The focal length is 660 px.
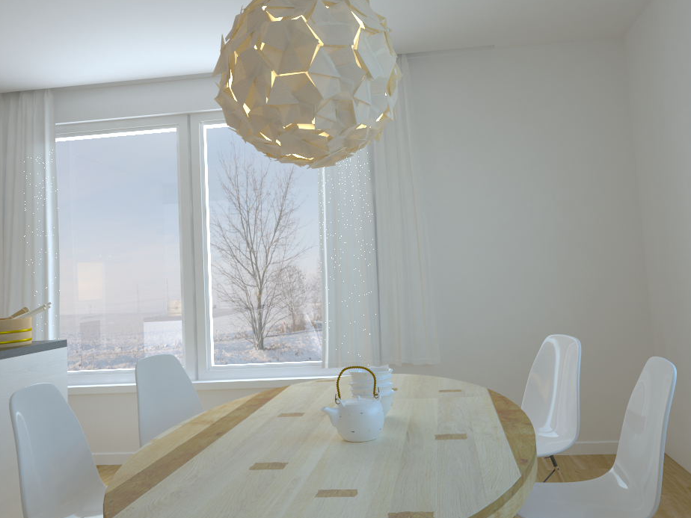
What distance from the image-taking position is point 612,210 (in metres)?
4.30

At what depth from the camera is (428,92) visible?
4492 mm

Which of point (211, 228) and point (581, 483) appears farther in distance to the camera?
point (211, 228)

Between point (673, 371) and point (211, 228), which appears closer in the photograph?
point (673, 371)

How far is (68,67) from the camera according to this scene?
4365 mm

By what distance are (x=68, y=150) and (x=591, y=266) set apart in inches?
151

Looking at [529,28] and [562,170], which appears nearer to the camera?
[529,28]

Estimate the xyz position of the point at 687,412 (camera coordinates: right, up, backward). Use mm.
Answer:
(1917, -856, -3754)

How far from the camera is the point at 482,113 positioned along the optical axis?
4.44 meters

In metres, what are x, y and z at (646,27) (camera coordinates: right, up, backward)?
(1.80, 1.38, -3.85)

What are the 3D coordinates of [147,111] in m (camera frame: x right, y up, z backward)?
(-1.44, 1.07, -4.78)

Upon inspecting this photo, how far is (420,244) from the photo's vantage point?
4397 mm

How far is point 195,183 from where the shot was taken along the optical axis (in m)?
4.78

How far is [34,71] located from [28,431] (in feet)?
10.0

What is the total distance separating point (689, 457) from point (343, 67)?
3.14 metres

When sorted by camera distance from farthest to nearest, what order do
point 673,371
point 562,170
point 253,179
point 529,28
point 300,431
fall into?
1. point 253,179
2. point 562,170
3. point 529,28
4. point 300,431
5. point 673,371

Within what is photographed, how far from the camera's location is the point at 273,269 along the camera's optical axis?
471cm

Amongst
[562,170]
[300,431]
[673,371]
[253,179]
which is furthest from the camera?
[253,179]

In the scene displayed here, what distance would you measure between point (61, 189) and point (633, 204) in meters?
4.06

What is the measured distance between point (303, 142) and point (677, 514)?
2.57 metres

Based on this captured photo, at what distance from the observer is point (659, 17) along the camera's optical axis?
3.62 meters

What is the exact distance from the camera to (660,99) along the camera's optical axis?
372cm

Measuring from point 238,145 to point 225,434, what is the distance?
299cm
